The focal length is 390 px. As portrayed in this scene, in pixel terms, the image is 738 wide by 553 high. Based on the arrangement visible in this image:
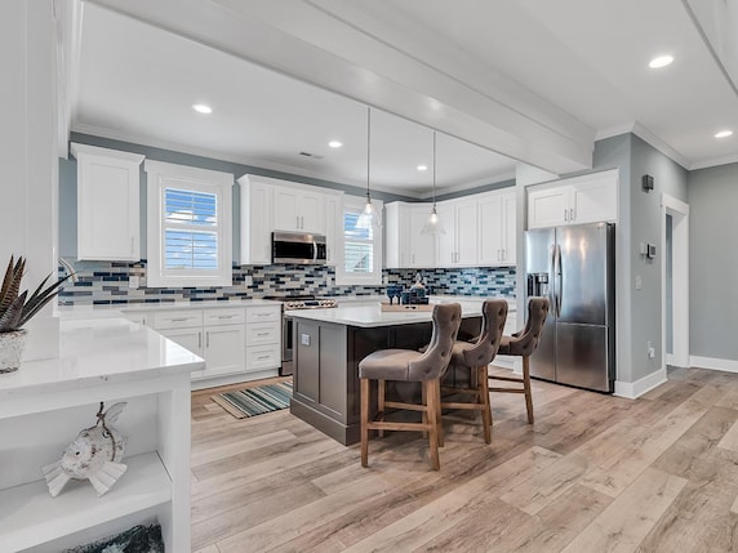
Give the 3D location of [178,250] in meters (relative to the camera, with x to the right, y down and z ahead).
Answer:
(-2.11, -0.29, 4.43)

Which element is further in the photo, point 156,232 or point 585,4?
point 156,232

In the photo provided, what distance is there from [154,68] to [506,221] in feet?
14.1

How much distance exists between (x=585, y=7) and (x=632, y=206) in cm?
229

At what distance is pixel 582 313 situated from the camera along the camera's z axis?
3933 mm

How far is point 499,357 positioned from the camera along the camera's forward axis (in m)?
5.10

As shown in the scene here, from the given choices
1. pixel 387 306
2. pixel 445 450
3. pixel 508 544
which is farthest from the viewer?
pixel 387 306

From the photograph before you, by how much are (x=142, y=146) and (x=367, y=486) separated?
4.06m

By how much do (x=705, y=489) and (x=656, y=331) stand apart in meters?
2.50

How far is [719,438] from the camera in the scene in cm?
278

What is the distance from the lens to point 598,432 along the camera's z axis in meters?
2.91

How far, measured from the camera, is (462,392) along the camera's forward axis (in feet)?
9.97

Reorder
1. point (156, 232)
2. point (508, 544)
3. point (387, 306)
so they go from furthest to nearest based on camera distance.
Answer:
point (156, 232), point (387, 306), point (508, 544)

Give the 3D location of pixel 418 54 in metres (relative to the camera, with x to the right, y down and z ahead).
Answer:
(0.29, -1.30, 2.31)

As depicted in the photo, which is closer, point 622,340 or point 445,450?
point 445,450

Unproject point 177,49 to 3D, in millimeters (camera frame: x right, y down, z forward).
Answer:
(-1251, -1485, 2609)

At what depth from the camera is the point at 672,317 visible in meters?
5.04

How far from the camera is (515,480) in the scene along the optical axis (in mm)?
2235

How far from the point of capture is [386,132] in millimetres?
4037

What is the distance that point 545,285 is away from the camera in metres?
4.21

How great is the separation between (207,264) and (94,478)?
12.2 ft

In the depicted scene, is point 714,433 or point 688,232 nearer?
point 714,433

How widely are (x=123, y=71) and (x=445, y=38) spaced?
2299 millimetres
